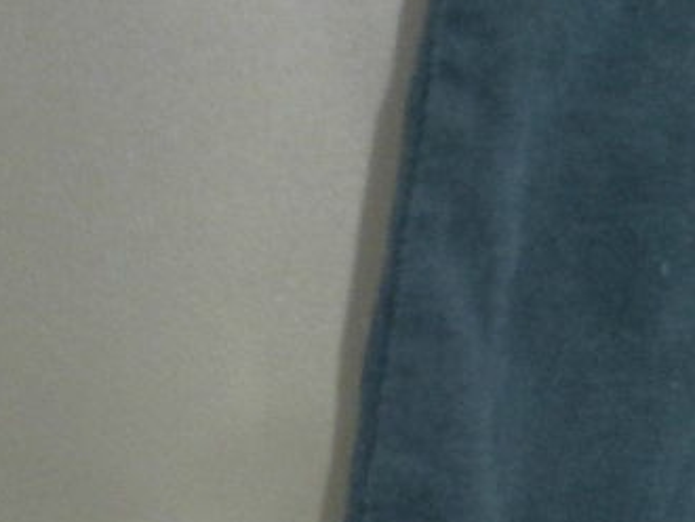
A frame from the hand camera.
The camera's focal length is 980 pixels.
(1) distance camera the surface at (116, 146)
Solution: 12.7 centimetres
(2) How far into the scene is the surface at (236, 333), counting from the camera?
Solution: 13.1 centimetres
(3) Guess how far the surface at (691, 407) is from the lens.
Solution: 14.3 centimetres
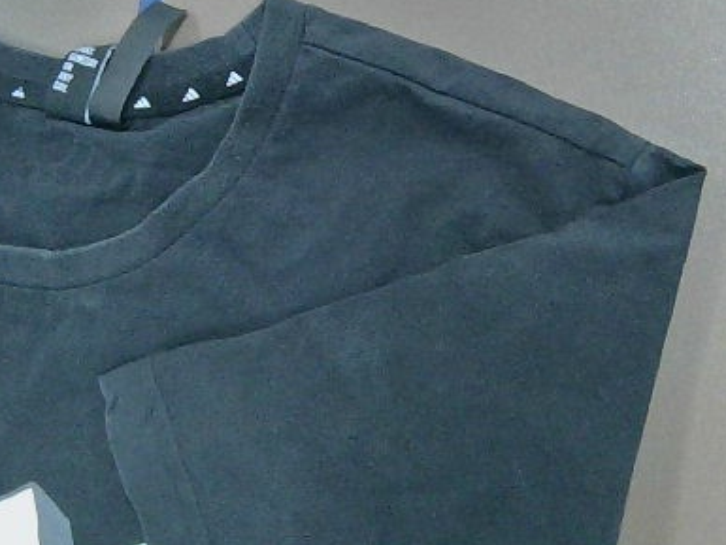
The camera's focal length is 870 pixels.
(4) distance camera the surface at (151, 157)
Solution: 33.6 centimetres
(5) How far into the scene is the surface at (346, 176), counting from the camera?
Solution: 31.7 centimetres
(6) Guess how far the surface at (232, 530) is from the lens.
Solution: 30.7 centimetres
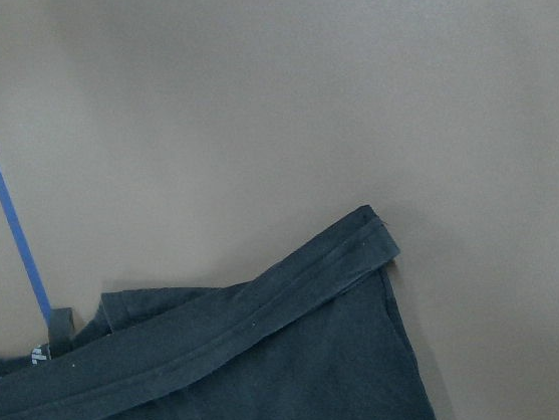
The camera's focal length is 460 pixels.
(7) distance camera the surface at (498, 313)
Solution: 27.4 centimetres
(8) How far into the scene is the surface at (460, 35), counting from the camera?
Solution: 26.2 centimetres
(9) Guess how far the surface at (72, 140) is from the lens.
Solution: 33.2 centimetres
